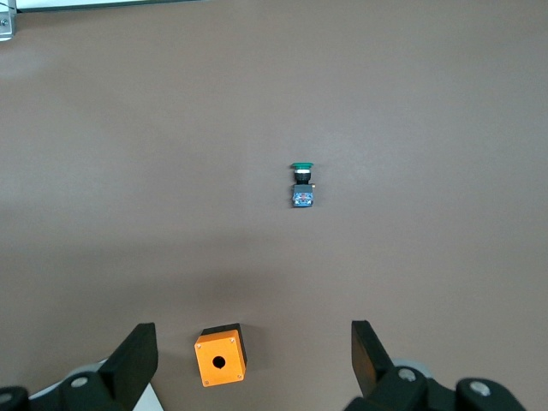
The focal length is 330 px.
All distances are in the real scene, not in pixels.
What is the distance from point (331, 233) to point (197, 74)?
380 mm

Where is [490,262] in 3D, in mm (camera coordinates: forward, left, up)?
(604, -394, -102)

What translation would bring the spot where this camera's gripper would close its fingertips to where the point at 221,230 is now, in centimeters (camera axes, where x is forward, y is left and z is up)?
(45.2, 9.1, 1.5)

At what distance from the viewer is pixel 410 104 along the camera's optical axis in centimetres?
59.3

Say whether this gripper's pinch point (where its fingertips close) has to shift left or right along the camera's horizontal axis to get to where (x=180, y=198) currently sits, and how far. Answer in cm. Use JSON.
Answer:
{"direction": "left", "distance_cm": 16.7}

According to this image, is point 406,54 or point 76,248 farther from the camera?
point 76,248

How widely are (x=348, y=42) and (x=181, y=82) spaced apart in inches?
12.21

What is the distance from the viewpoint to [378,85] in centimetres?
59.2

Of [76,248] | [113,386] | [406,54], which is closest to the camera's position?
[113,386]

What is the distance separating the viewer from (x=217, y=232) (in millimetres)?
616

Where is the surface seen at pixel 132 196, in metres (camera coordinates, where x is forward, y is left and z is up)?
(0.617, 0.269, 0.019)

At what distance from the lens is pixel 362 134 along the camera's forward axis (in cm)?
59.9

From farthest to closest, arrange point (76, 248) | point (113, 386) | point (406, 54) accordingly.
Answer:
point (76, 248), point (406, 54), point (113, 386)

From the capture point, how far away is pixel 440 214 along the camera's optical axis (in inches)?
23.70

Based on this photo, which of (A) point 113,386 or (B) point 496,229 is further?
(B) point 496,229

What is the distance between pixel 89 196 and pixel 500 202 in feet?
2.492

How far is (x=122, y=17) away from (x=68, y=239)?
0.425 meters

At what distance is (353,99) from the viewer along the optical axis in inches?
23.44

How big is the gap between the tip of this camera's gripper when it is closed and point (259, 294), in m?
0.469

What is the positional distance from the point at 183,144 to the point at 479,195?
0.549m

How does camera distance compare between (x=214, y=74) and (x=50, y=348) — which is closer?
(x=214, y=74)

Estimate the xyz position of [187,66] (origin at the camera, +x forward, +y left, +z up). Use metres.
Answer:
(0.601, 0.161, 0.256)

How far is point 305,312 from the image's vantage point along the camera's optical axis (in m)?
0.620

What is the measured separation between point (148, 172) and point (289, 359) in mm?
440

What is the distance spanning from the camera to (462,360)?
24.24 inches

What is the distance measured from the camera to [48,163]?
61.8cm

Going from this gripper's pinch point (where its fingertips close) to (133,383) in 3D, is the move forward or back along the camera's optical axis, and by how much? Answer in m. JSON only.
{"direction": "back", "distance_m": 0.039}
